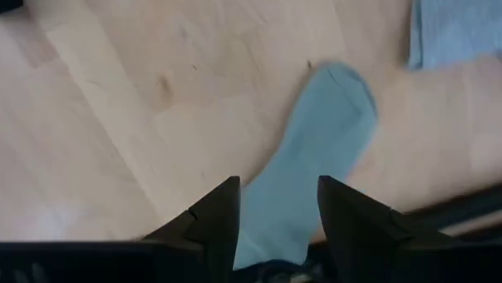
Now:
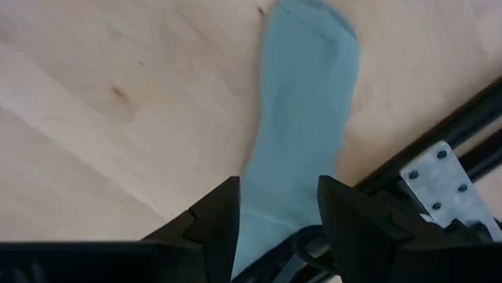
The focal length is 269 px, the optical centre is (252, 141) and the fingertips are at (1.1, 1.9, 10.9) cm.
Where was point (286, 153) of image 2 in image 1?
[285, 189]
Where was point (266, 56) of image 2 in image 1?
[301, 101]
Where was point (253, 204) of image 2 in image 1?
[245, 225]
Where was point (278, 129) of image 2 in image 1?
[287, 165]
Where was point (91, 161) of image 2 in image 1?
[112, 135]
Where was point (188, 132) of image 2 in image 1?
[208, 140]
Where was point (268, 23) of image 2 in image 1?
[312, 76]
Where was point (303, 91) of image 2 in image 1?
[320, 141]
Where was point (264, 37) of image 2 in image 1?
[305, 86]
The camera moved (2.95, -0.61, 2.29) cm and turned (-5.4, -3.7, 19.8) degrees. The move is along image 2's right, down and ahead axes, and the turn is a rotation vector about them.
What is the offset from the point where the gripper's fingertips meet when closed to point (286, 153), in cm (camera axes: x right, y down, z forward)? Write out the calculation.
Same point in image 1: (285, 189)
Lens distortion: small
Without the rotation = (285, 189) rotated by (5.4, 3.7, -19.8) degrees = (312, 147)
Parallax in x = 312 - 286 = 26 px
Pixels from centre = 312 - 252 = 60 px
Depth = (focal length × move right - pixels from centre × move ahead) / parallax = (269 × 2.95 - 60 × 2.29) / 26 = (793.55 - 137.4) / 26 = 656.15 / 26 = 25.2 cm
Right of the camera = (x - centre x) × depth / focal length = (286 - 252) × 25.2 / 269 = 3.2 cm
Down from the camera = (y - centre y) × depth / focal length = (153 - 141) × 25.2 / 269 = 1.1 cm
From the fingertips = (right, down, depth) - fingertips = (3.2, 1.1, 25.2) - (1.1, 1.9, 10.9) = (2.1, -0.8, 14.3) cm
Is that point where the fingertips would close? no
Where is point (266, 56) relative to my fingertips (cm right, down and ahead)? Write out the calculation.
Same point in image 1: (301, 101)
Lens distortion: small
Without the rotation = (301, 101) rotated by (5.4, 3.7, -19.8) degrees = (299, 57)
Parallax in x = 299 - 266 = 33 px
Pixels from centre = 299 - 252 = 47 px
Depth = (focal length × move right - pixels from centre × move ahead) / parallax = (269 × 2.95 - 47 × 2.29) / 33 = (793.55 - 107.63) / 33 = 685.92 / 33 = 20.8 cm
Right of the camera = (x - centre x) × depth / focal length = (266 - 252) × 20.8 / 269 = 1.1 cm
Down from the camera = (y - centre y) × depth / focal length = (56 - 141) × 20.8 / 269 = -6.6 cm
From the fingertips = (right, down, depth) - fingertips = (1.1, -6.6, 20.8) - (1.1, 1.9, 10.9) = (0.0, -8.5, 9.9) cm
Is that point where the fingertips would close? no
